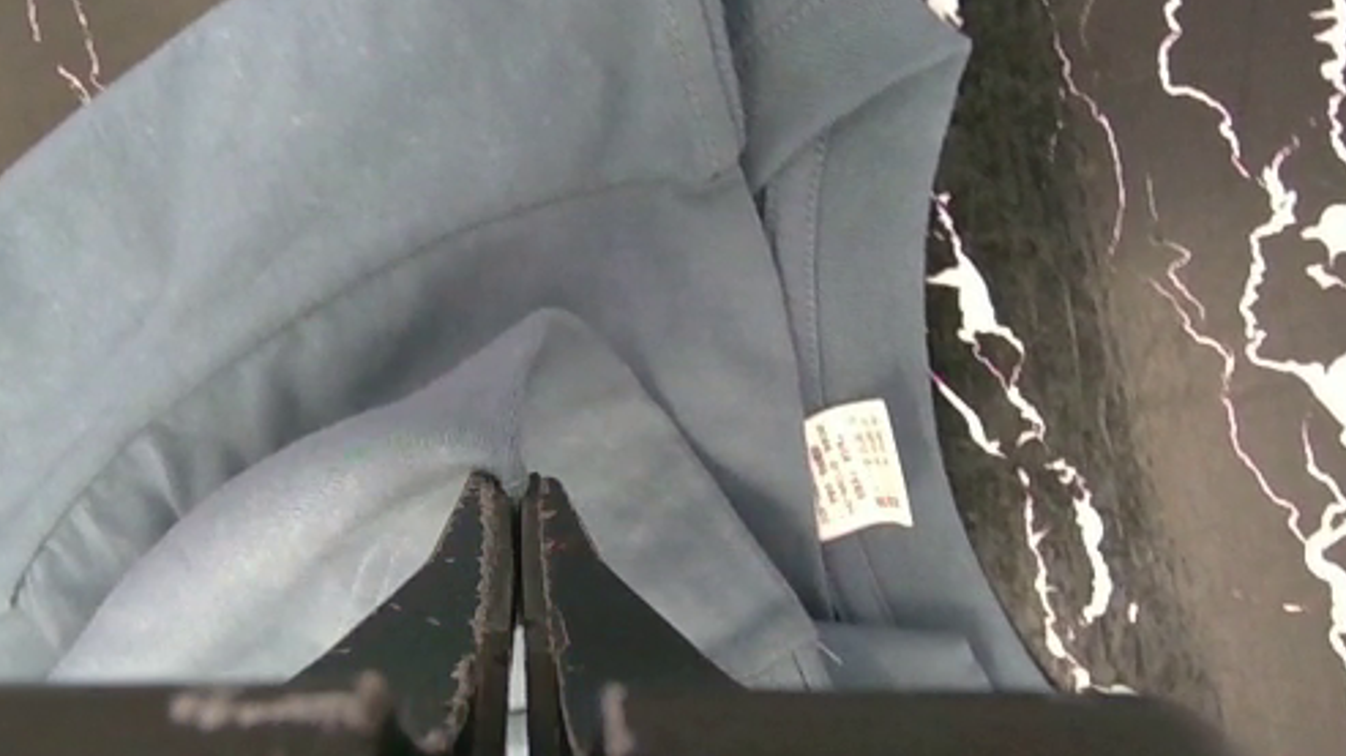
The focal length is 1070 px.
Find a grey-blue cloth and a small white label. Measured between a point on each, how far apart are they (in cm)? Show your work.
Grey-blue cloth: pixel (539, 178), depth ≈ 22.1 cm
Small white label: pixel (850, 440), depth ≈ 22.2 cm
Offset across the image ≈ 8.4 cm
Depth offset = 22.2 − 22.1 = 0.1 cm
Distance = √(offset across the image² + depth offset²) = √(8.4² + 0.1²) = 8.4 cm
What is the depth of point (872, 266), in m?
0.216
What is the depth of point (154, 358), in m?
0.249
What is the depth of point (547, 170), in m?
0.220
